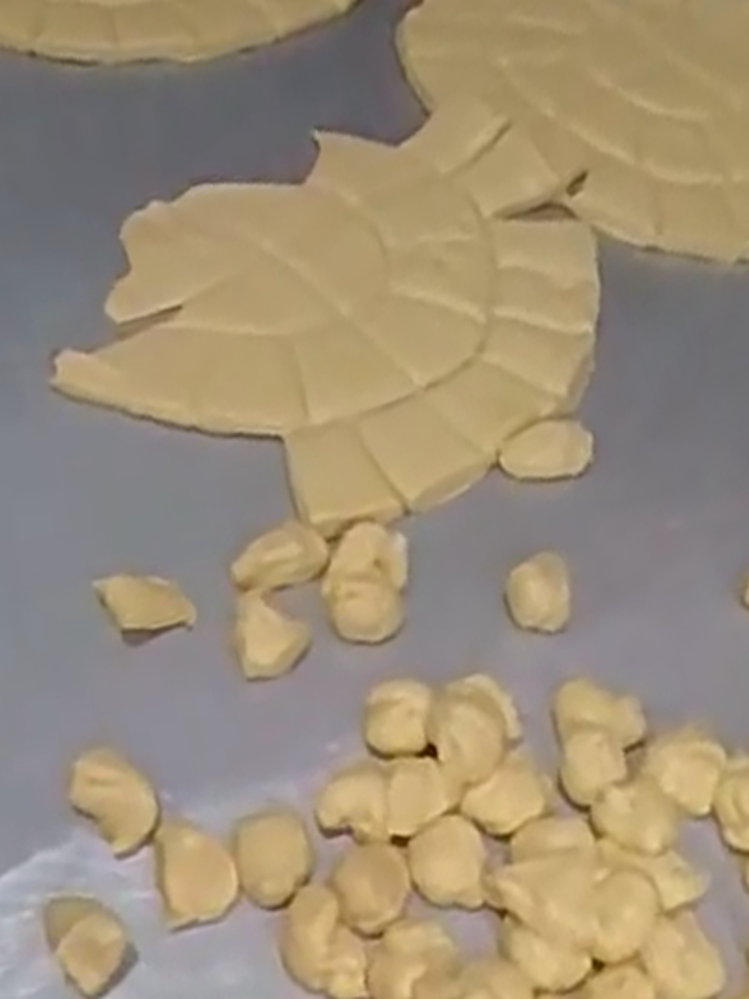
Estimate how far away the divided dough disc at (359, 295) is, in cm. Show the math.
Edges: (58, 355), (594, 351)
Actual span ≈ 26.6 cm
Span in pixels = √((594 − 58)² + (355 − 351)²) = 536 px
Focal length ≈ 1390 px
Depth = focal length × actual span ÷ span in pixels = 1390 × 26.6 ÷ 536 = 69.0 cm
